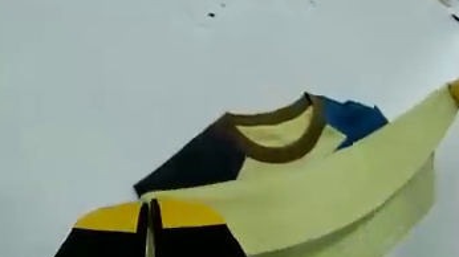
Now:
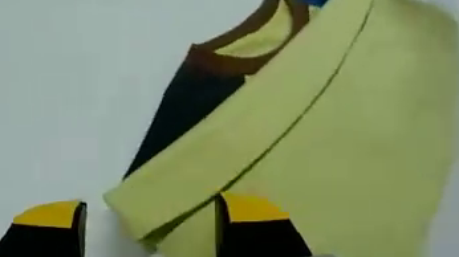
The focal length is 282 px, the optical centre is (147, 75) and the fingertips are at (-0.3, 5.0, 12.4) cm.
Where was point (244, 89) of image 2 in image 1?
[242, 182]
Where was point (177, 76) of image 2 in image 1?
[203, 133]
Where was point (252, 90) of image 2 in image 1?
[247, 189]
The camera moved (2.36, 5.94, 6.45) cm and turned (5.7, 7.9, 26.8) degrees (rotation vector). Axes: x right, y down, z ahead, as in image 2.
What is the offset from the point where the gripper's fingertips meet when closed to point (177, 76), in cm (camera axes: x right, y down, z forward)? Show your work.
In image 1: (203, 133)
Lens distortion: small
With the camera's turn undone = (203, 133) rotated by (-5.7, -7.9, -26.8) degrees = (192, 137)
Disparity in y = 137 - 76 = 61 px
Pixels from centre = 137 - 75 = 62 px
Depth = (focal length * move down - pixels from centre * move ahead) / disparity = (282 * 5.94 - 62 * 6.45) / 61 = (1675.08 - 399.9) / 61 = 1275.18 / 61 = 20.9 cm
Right of the camera = (x - centre x) * depth / focal length = (177 - 147) * 20.9 / 282 = 2.2 cm
Down from the camera = (y - centre y) * depth / focal length = (76 - 75) * 20.9 / 282 = 0.1 cm
Offset = (right, down, depth) - fingertips = (2.2, 0.1, 20.9) - (-0.3, 5.0, 12.4) = (2.5, -4.9, 8.5) cm
Between the fingers? no
